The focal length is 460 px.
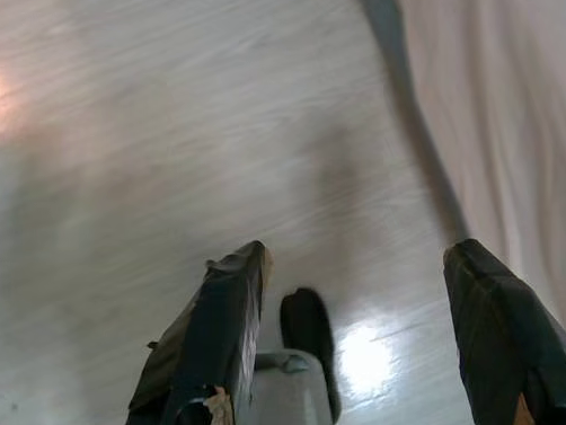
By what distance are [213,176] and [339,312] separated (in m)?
0.27

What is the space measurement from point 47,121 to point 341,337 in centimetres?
62.4

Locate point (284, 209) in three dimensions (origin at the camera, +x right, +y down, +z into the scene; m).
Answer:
(0.004, -0.005, 0.669)

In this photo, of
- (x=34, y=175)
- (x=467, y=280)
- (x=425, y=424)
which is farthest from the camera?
(x=34, y=175)

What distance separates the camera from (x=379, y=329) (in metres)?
0.63

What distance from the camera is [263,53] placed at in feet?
2.34

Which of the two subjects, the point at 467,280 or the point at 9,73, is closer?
the point at 467,280

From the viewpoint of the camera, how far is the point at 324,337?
2.105ft

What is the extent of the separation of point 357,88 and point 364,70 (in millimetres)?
28

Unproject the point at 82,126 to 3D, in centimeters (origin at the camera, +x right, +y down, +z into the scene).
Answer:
(-34.4, -14.9, 81.7)

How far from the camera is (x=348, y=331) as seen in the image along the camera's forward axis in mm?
637

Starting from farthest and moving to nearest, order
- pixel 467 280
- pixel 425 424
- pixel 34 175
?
pixel 34 175 > pixel 425 424 > pixel 467 280

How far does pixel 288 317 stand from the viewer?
65.2 cm

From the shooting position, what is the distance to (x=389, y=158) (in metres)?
0.65

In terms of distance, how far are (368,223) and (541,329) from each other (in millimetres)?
584

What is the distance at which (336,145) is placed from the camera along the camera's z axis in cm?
66.6

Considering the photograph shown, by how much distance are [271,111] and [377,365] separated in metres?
0.40

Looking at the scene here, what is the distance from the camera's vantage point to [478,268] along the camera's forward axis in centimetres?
8.5

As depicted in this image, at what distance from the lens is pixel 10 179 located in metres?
0.84

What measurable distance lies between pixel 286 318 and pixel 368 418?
0.17 meters

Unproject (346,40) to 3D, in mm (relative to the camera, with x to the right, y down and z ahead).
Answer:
(96, -259, 681)

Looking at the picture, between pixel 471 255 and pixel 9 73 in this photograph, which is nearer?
pixel 471 255
